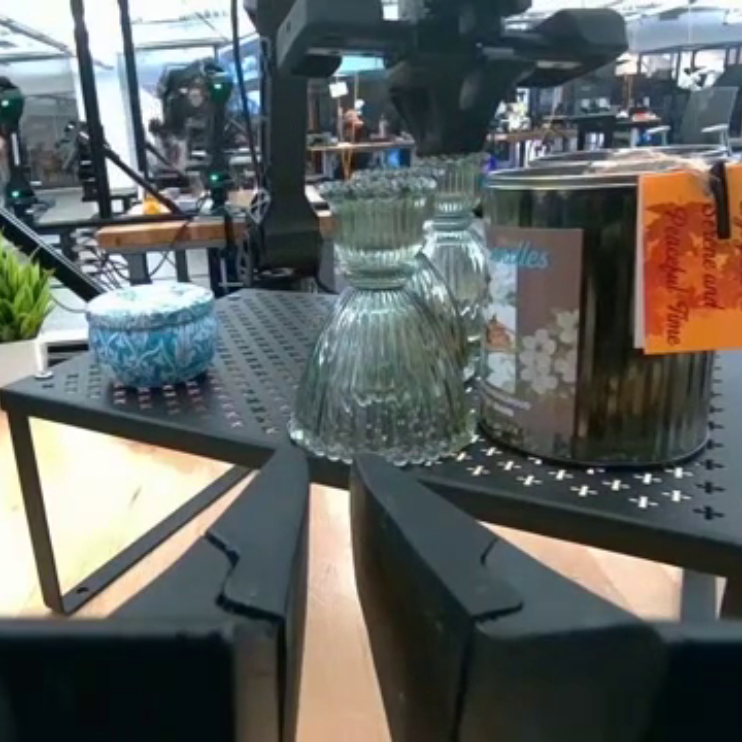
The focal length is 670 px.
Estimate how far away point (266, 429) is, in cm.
25.9
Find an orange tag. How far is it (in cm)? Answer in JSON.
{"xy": [712, 301], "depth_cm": 18.3}
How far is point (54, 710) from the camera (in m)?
0.04
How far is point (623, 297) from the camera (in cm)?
19.2
